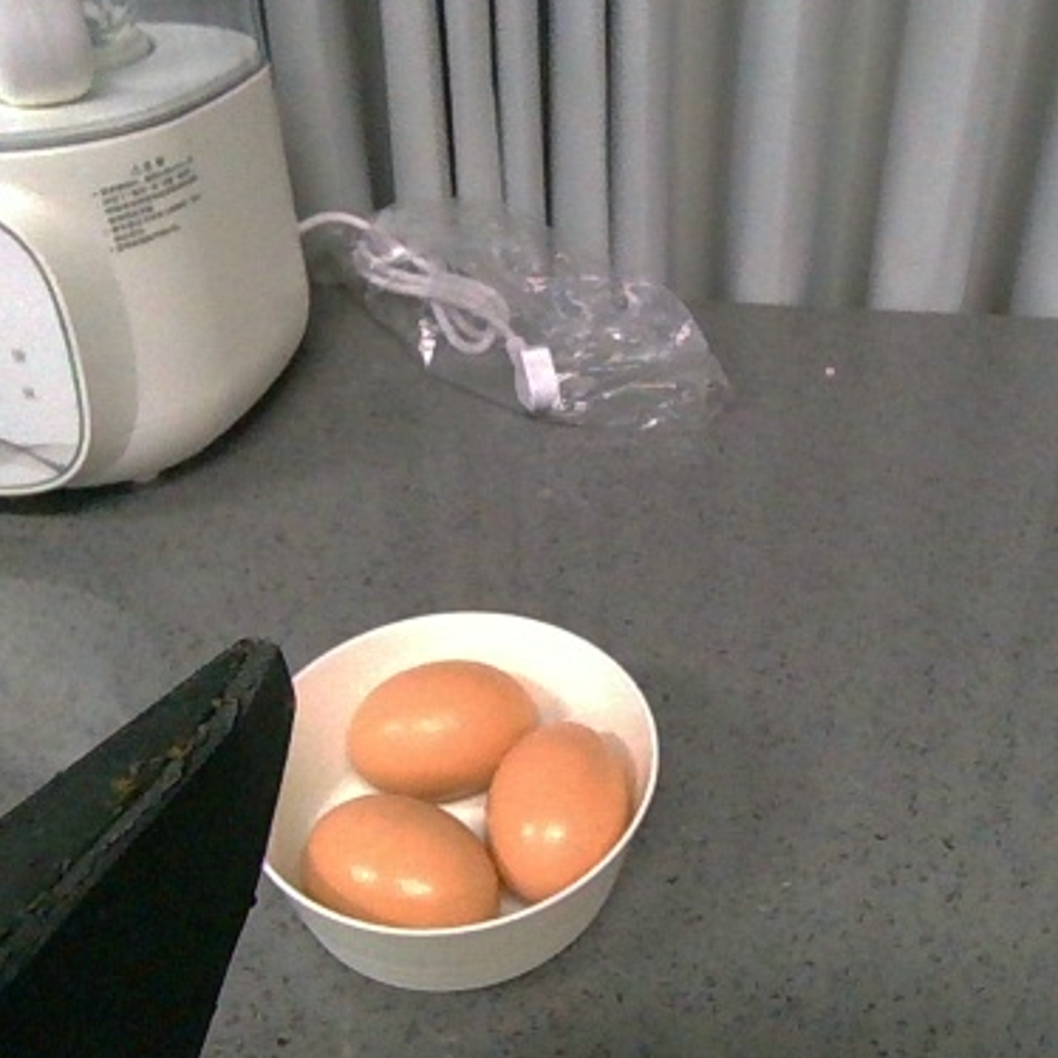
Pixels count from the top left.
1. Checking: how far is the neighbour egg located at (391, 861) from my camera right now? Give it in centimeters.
About 29.8 cm
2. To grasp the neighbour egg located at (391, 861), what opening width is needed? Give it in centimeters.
About 3.6 cm
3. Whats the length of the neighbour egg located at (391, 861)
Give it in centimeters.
About 5.1 cm
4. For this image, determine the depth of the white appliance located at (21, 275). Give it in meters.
About 0.422 m
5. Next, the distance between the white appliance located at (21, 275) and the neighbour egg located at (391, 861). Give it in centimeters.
About 27.0 cm
